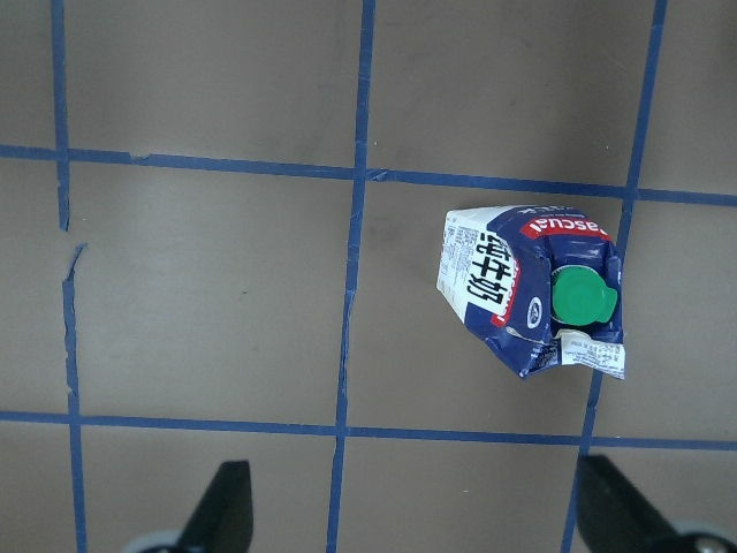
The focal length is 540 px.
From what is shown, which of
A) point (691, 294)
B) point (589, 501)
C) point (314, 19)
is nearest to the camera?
point (589, 501)

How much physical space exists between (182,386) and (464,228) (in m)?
0.29

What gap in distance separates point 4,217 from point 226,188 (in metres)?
0.19

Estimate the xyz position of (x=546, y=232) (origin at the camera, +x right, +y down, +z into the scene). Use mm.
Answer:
(98, -25, 299)

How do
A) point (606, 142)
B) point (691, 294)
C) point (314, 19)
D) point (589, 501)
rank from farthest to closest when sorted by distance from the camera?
point (691, 294) → point (606, 142) → point (314, 19) → point (589, 501)

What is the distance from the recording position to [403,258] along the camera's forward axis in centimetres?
46.9

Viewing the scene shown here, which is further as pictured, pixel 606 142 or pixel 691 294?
pixel 691 294

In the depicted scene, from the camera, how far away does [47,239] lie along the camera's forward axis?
45.1cm

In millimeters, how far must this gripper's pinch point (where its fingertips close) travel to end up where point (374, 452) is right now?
367

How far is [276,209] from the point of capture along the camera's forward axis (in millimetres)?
455

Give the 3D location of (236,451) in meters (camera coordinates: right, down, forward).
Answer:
(-0.126, 0.164, 0.503)

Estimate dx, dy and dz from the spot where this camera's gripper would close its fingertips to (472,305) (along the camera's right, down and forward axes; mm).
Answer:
(57, -38, 201)

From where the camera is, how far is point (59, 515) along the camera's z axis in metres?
0.51

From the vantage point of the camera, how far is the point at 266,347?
18.96 inches

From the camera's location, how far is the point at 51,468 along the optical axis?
19.63 inches

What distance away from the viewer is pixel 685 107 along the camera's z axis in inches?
17.76

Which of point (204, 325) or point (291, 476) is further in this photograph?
point (291, 476)

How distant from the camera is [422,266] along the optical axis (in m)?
0.47

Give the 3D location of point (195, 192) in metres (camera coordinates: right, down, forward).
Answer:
(-0.147, -0.070, 0.448)

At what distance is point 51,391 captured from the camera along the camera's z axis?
48.1 cm

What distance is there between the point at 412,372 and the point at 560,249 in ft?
0.77

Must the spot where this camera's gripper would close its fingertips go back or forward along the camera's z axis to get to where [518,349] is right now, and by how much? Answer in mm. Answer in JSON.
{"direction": "forward", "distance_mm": 136}

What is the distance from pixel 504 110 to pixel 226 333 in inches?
12.09

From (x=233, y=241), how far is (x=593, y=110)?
1.062 feet

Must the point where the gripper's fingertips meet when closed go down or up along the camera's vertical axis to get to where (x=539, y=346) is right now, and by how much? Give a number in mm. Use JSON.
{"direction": "up", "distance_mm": 21}

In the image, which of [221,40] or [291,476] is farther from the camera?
[291,476]

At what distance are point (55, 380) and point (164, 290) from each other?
0.13m
